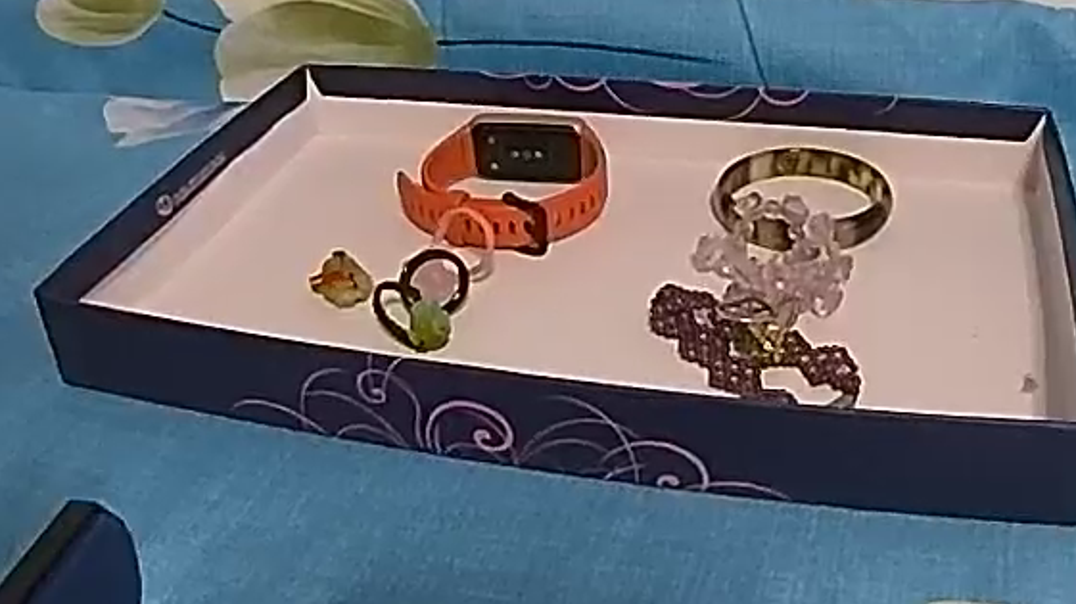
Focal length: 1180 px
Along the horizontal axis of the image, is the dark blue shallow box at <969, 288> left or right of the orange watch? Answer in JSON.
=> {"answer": "right"}
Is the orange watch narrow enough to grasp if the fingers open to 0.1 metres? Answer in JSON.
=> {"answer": true}
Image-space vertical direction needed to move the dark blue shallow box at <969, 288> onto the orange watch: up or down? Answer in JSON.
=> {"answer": "up"}
